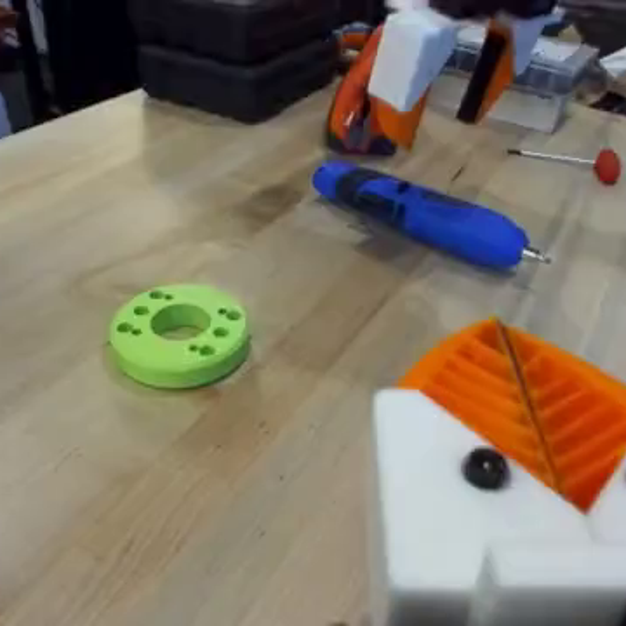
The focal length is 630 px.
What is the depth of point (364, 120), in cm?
65.7
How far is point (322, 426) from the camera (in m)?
0.38
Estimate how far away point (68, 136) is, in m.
0.67
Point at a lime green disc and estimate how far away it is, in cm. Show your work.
Pixel: (178, 327)
Endpoints: (110, 337), (247, 337)
Apparent span = 247 − 110 = 137 px
Actual span ≈ 8.5 cm
Depth = focal length × actual span / apparent span = 630 × 8.5 / 137 = 39.1 cm
